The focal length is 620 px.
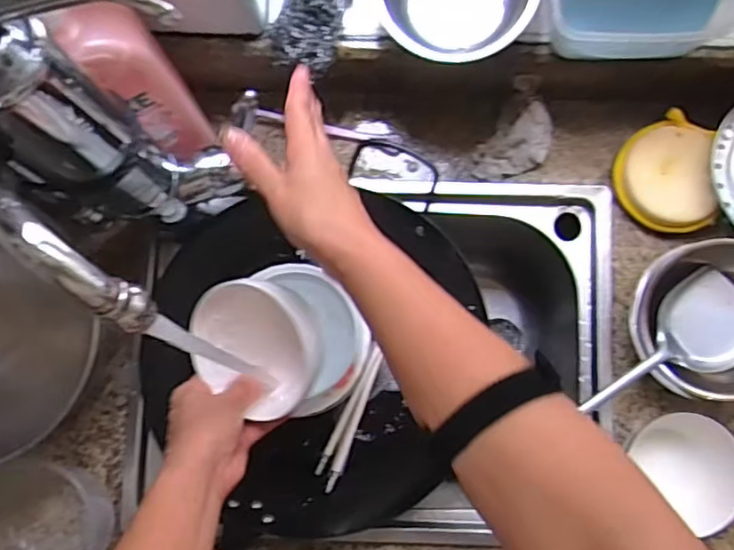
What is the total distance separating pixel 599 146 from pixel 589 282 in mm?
147

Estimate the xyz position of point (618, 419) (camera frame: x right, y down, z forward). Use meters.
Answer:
(0.252, 0.145, 0.595)

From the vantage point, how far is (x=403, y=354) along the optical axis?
36.9 cm

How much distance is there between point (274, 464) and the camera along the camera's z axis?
2.083 feet

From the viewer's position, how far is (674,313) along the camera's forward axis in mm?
595

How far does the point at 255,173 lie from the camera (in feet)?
1.41

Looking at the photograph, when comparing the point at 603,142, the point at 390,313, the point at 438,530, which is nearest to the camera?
the point at 390,313

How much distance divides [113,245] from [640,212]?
0.54 metres

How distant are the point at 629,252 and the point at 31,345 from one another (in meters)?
0.62

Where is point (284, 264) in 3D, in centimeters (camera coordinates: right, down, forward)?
(-8.3, -1.0, 64.7)

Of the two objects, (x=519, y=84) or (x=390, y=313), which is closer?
(x=390, y=313)

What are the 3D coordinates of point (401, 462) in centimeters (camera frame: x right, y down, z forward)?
(3.4, 18.4, 59.5)

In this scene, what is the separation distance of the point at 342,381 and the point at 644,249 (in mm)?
338

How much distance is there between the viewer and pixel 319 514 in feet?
1.99

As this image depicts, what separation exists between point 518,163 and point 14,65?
449mm

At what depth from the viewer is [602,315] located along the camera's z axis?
609 mm

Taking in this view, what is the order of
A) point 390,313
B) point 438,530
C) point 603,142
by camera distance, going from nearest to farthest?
1. point 390,313
2. point 438,530
3. point 603,142

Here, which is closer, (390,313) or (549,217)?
(390,313)

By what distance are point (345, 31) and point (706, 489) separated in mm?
547

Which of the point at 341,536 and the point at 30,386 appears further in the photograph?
the point at 30,386

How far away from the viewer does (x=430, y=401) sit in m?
0.35

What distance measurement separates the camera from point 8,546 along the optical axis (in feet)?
1.99

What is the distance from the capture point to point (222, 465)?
0.46 m
